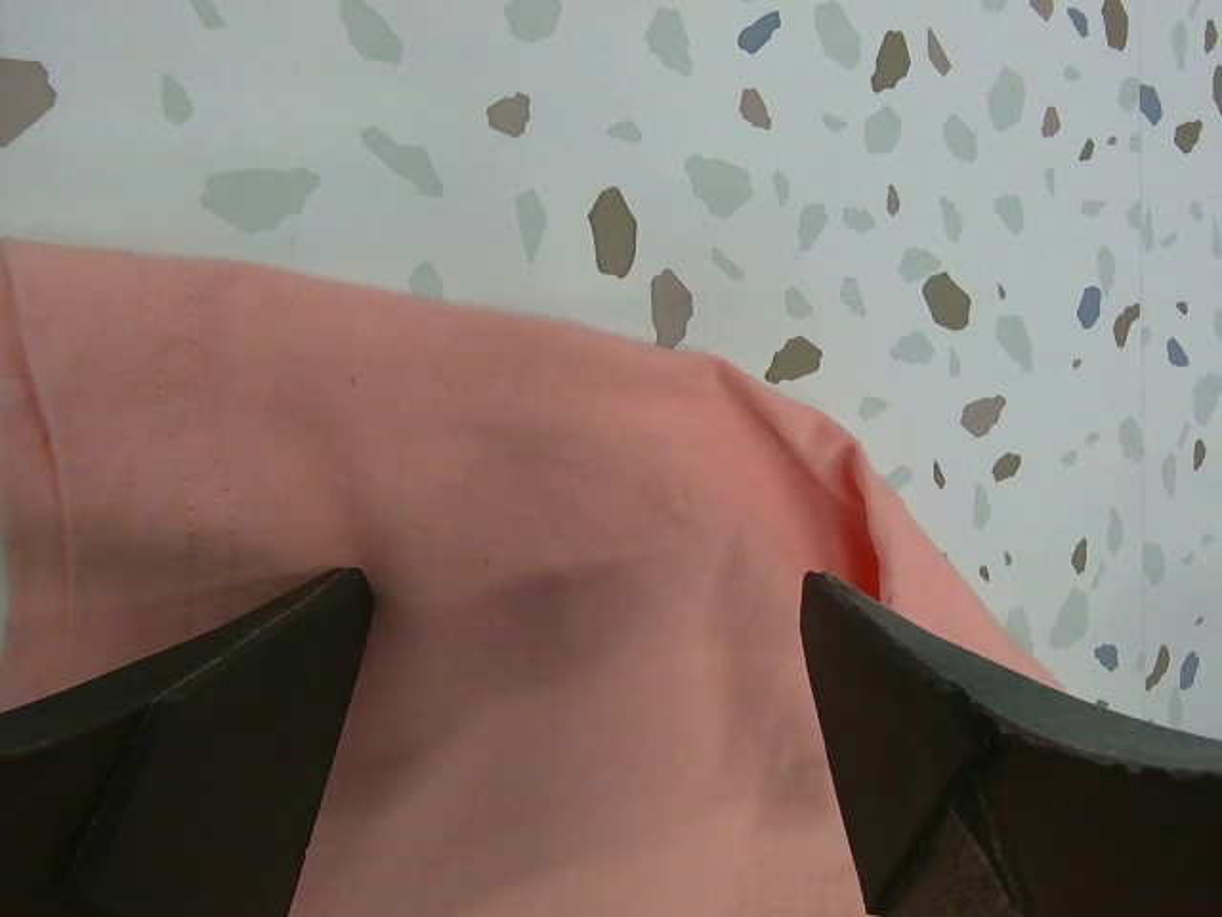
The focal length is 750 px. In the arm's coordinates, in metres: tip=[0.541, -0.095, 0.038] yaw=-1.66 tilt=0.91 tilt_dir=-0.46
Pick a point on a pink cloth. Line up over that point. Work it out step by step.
Pink cloth: at (587, 516)
Spot straight below the gripper: (547, 572)
Error right in the picture: about 0.009 m
Error up in the picture: about 0.012 m
Picture right, in the arm's axes = (cos(yaw), sin(yaw)) = (cos(-1.66), sin(-1.66)) = (-0.089, -0.996)
Picture up, in the arm's axes = (-sin(yaw), cos(yaw)) = (0.996, -0.089)
Move = error right * picture right + error up * picture up = 0.009 * (-0.089, -0.996) + 0.012 * (0.996, -0.089) = (0.011, -0.010) m
Target = tip + move = (0.541, -0.095) + (0.011, -0.010) = (0.552, -0.105) m
Length of the move = sqrt(0.011^2 + (-0.010)^2) = 0.015 m
Already lined up (within 0.02 m)? 0.015 < 0.02, so yes
